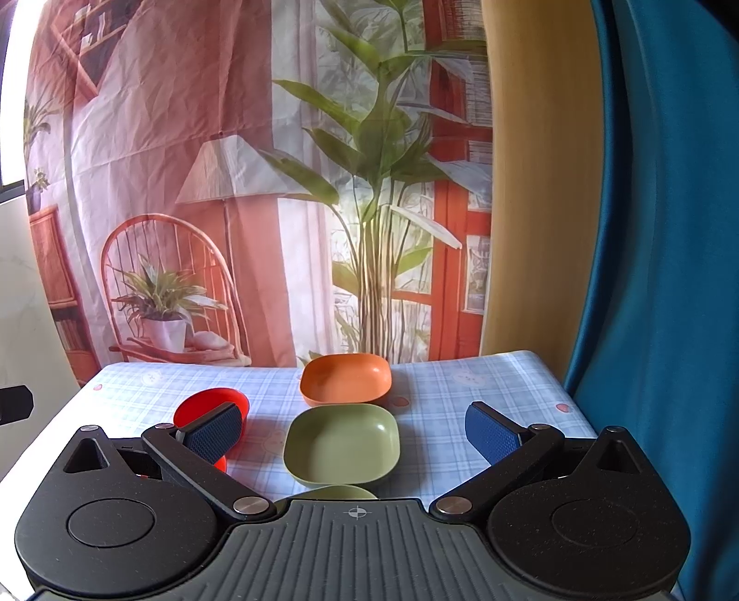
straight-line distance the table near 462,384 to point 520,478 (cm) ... 53.4
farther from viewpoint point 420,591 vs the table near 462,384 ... table near 462,384
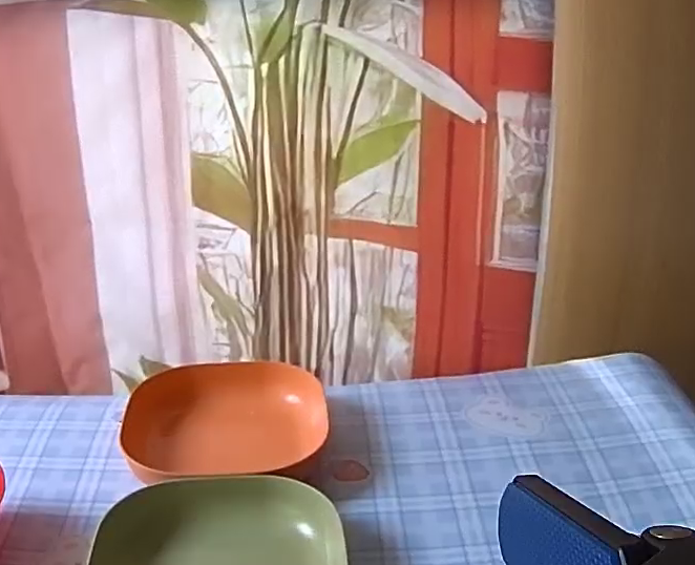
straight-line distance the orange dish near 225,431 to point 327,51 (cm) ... 30.6
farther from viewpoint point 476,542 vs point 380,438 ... point 380,438
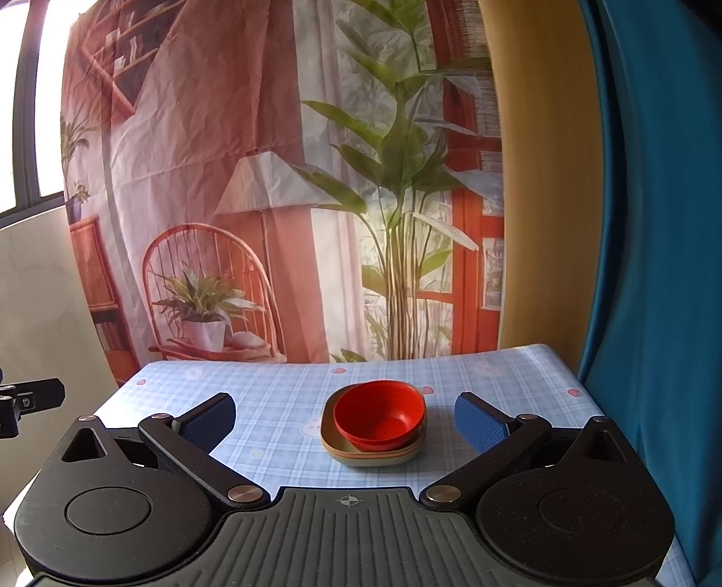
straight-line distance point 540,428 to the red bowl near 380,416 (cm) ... 41.2
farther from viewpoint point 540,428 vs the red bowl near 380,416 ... red bowl near 380,416
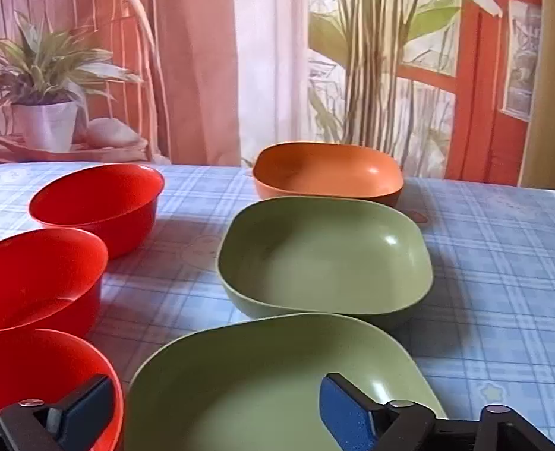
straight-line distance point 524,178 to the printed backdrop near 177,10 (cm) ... 51.2
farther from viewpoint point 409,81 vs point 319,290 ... point 409,81
